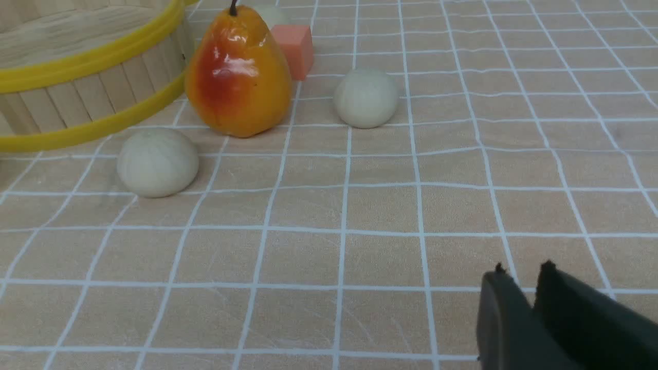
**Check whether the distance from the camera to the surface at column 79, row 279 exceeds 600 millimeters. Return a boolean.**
false

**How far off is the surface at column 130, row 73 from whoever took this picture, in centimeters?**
about 37 centimeters

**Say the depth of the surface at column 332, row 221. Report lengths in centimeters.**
about 30 centimeters

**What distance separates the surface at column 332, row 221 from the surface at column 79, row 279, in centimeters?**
about 15 centimeters

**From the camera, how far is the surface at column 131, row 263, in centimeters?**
about 28 centimeters

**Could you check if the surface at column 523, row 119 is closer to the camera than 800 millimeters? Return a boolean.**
true

